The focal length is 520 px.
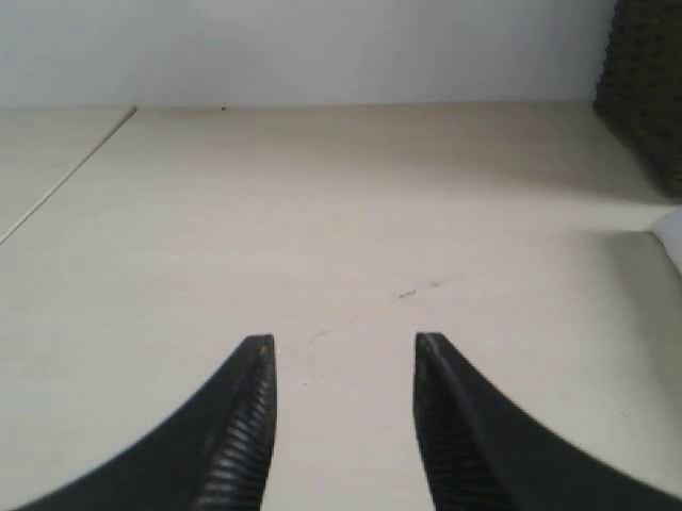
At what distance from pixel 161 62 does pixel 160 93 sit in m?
0.04

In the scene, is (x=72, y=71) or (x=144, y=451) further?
(x=72, y=71)

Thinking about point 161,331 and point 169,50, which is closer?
point 161,331

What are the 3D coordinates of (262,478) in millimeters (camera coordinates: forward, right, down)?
(104, -15, 48)

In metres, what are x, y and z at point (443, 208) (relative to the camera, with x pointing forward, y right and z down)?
(0.471, 0.094, -0.021)

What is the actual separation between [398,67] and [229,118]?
219 millimetres

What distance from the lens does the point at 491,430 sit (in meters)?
0.08

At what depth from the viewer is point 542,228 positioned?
43.7 cm

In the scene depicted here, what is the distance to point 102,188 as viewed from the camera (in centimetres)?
53.8

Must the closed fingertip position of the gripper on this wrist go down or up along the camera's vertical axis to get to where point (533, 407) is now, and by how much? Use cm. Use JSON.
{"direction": "down", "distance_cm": 6.8}

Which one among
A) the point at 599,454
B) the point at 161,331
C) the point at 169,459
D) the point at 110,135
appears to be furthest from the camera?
the point at 110,135

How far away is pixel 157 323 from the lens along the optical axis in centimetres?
37.5

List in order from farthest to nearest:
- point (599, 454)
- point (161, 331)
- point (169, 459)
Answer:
point (161, 331) > point (599, 454) > point (169, 459)

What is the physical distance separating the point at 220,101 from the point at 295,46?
5.10 inches

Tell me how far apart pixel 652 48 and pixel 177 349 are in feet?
1.58

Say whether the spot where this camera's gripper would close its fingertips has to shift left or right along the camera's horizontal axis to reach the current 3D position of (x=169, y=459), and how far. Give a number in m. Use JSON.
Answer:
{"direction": "left", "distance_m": 0.024}

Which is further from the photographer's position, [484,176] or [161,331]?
[484,176]

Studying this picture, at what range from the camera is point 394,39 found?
617 millimetres

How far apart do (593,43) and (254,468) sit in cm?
63.7

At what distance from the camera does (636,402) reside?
0.983ft

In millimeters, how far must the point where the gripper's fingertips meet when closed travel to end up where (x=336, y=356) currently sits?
226

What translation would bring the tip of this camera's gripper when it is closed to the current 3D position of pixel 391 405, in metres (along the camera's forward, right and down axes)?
(0.189, 0.029, 0.070)

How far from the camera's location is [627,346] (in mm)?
333

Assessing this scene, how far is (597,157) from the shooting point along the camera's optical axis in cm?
52.7

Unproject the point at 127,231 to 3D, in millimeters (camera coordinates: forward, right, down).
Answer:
(472, -189, 0)

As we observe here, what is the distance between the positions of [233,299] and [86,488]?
0.33 m

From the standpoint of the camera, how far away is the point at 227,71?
666mm
